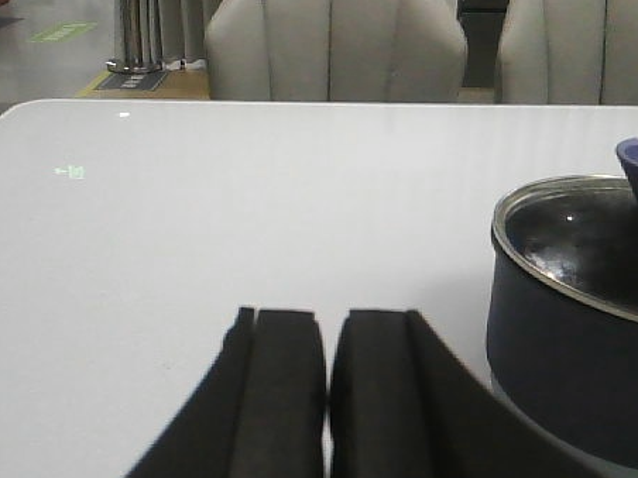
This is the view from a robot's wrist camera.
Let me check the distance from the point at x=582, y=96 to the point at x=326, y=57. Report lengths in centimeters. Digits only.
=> 49.3
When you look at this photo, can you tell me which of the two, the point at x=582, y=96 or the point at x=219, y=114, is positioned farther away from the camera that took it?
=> point at x=582, y=96
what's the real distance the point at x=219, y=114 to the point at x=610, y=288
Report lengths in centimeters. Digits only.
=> 59.1
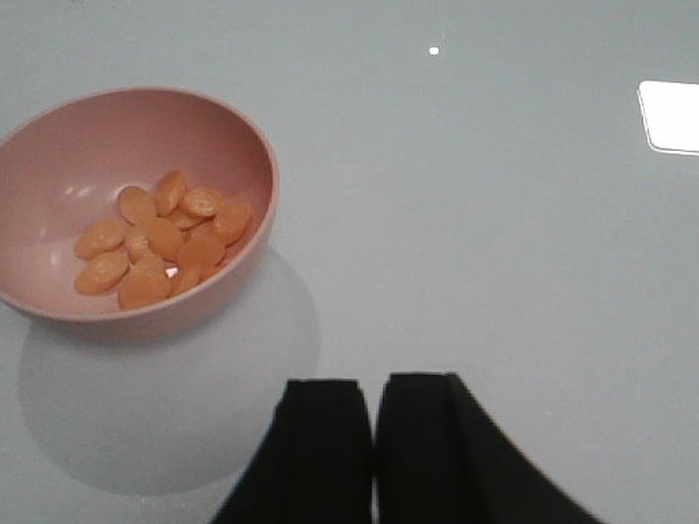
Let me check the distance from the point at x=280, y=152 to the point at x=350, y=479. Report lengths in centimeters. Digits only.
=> 30.7
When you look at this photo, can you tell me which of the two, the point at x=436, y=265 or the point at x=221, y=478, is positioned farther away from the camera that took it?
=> point at x=436, y=265
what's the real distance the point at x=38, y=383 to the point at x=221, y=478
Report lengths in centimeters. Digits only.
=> 9.5
